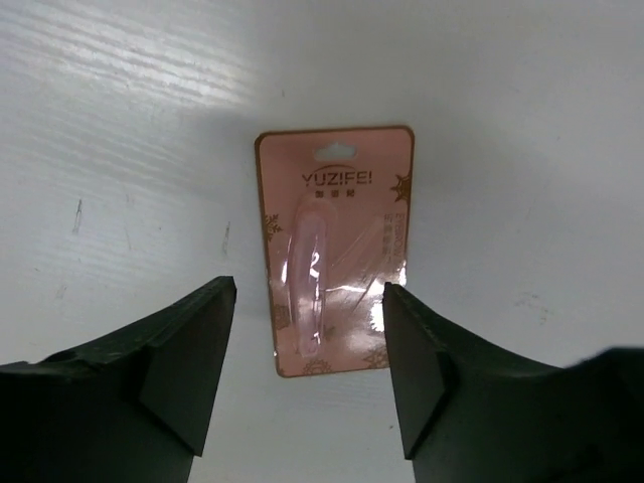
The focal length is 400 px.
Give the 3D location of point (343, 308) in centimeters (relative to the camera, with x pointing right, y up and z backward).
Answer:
(1.1, -3.3, -20.7)

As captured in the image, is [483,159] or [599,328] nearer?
[483,159]

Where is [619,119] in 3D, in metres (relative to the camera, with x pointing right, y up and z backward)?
(0.138, 0.059, -0.182)

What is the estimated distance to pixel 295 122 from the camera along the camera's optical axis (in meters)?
0.167

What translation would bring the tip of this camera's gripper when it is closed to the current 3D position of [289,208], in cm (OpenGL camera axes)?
(-0.9, 3.3, -3.2)

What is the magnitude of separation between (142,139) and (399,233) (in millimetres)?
123

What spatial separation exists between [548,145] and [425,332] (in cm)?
13.9

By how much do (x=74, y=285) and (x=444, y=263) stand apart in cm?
18.2

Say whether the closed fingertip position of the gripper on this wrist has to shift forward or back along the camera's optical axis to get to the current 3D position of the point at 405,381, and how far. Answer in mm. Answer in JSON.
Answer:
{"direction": "back", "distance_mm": 39}

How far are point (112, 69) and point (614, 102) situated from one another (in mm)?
216

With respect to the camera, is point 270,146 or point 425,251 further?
point 425,251

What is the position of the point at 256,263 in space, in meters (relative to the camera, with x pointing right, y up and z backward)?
(-0.032, -0.009, -0.192)

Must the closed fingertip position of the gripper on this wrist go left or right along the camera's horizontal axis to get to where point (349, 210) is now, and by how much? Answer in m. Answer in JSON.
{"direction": "right", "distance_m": 0.019}

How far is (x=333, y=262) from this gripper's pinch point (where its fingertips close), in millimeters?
48

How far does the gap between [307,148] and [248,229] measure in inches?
1.83

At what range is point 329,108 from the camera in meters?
0.166

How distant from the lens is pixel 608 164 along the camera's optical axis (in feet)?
0.625

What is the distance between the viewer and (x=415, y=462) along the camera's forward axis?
3.95 inches

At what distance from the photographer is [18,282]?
0.183m

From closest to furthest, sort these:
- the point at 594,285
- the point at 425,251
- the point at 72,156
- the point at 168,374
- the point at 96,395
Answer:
the point at 96,395
the point at 168,374
the point at 72,156
the point at 425,251
the point at 594,285

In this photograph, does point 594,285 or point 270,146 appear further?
point 594,285

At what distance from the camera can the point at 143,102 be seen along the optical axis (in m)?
0.157

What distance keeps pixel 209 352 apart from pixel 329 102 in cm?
10.9

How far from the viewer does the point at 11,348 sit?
0.197 meters

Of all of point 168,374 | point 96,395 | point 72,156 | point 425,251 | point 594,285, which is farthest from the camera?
point 594,285

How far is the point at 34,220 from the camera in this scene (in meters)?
0.172

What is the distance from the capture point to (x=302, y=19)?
152 millimetres
